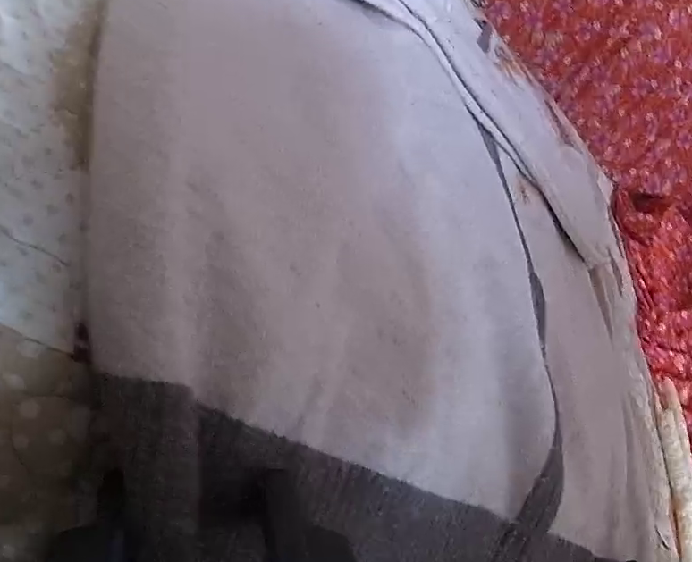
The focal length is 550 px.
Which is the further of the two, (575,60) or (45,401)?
(575,60)

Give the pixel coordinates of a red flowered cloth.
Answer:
[650, 84]

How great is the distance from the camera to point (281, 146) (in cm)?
14.7

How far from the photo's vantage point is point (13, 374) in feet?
0.289

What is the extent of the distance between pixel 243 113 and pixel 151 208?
0.153 feet

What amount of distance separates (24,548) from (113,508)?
2.2 cm

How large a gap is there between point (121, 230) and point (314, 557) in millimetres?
72

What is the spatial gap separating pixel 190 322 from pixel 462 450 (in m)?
0.104

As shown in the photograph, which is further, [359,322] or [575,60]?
[575,60]

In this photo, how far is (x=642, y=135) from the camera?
80.4 cm

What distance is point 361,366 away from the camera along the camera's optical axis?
145 millimetres

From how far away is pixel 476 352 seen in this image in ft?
0.626

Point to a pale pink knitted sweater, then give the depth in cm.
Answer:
(317, 208), 15.1 cm

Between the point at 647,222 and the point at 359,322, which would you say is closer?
the point at 359,322

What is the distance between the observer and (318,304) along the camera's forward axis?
0.139 metres

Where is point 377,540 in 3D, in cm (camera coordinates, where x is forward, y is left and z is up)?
(13.4, -1.1, -6.7)

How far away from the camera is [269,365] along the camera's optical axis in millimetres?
122

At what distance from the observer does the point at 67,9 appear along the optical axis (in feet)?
0.350

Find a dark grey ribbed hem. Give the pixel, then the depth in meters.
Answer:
(211, 548), 0.100 meters

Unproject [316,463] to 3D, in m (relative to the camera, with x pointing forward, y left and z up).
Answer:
(0.126, 0.006, -0.043)
